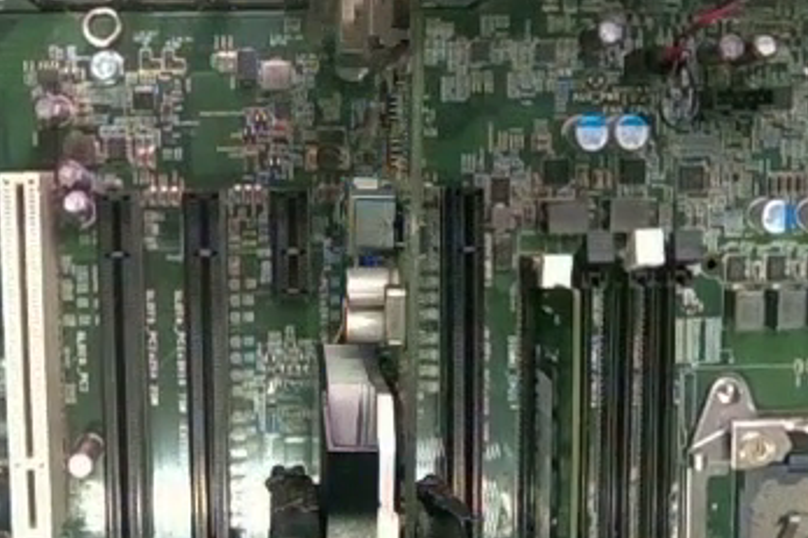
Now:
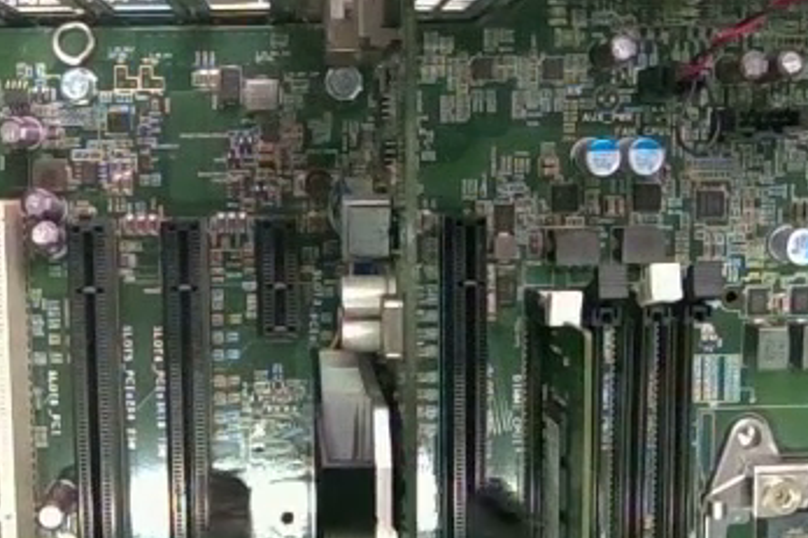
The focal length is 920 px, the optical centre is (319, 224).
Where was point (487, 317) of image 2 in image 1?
[484, 283]
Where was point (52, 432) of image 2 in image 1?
[80, 389]
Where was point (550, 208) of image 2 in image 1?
[543, 181]
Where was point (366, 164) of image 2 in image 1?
[372, 139]
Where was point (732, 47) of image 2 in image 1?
[711, 32]
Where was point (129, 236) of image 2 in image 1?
[152, 206]
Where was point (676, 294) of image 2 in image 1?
[659, 259]
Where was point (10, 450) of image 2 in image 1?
[43, 404]
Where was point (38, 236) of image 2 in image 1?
[69, 205]
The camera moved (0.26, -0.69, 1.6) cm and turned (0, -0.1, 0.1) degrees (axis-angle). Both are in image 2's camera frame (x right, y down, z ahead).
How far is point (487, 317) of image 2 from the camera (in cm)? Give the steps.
Match in image 1: (484, 283)
Lens distortion: small
Corrected for the turn = (484, 283) rotated by (0, 0.1, -0.1) degrees = (486, 283)
Parallax in y = 283 - 317 = -34 px
Pixels from centre = 283 - 224 = 59 px
Depth = (focal length * move down - pixels from centre * move ahead) / parallax = (920 * (-0.69) - 59 * 1.6) / (-34) = (-634.8 - 94.4) / (-34) = -729.2 / (-34) = 21.4 cm
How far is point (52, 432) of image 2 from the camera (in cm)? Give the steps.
Match in image 1: (80, 389)
Lens distortion: small
Corrected for the turn = (80, 389) rotated by (0, 0.1, -0.1) degrees = (82, 389)
Parallax in y = 389 - 432 = -43 px
Pixels from centre = 389 - 224 = 165 px
Depth = (focal length * move down - pixels from centre * move ahead) / parallax = (920 * (-0.69) - 165 * 1.6) / (-43) = (-634.8 - 264) / (-43) = -898.8 / (-43) = 20.9 cm
